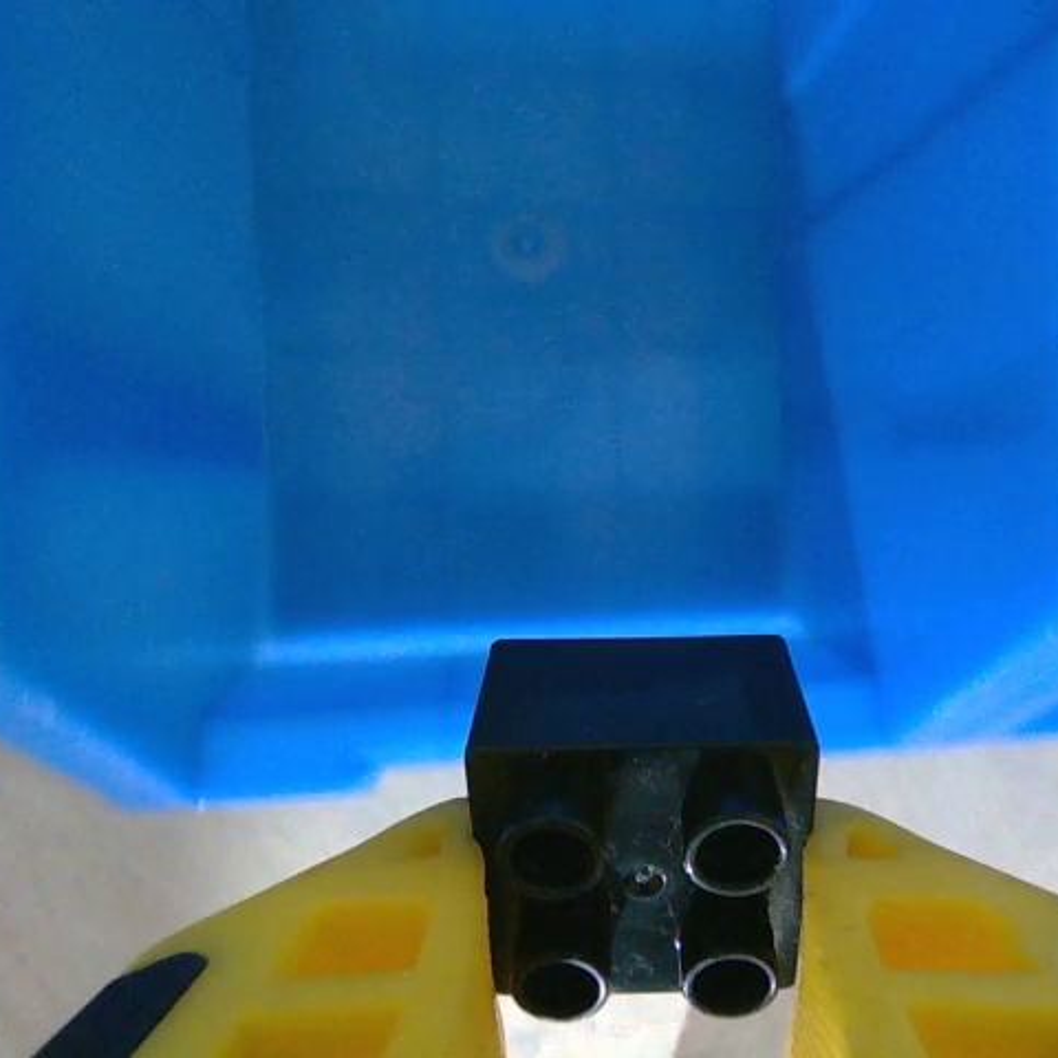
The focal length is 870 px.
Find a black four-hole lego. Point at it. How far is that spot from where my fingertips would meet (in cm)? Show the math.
Where the fingertips would meet: at (645, 859), depth ≈ 9.3 cm
Black four-hole lego: at (642, 770), depth ≈ 7.8 cm
Ahead = object depth − fingertip depth = 7.8 − 9.3 = -1.5 cm
Right of the fingertips ≈ 0.0 cm
Down from the fingertips ≈ -1.4 cm
Straight-line distance = √(ahead² + right² + down²) = √((-1.5)² + 0.0² + (-1.4)²) = 2.1 cm
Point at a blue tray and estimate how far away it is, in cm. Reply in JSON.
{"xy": [907, 336], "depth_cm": 15.5}
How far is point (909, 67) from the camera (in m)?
0.153
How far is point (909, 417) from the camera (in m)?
0.156
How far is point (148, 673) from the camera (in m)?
0.134
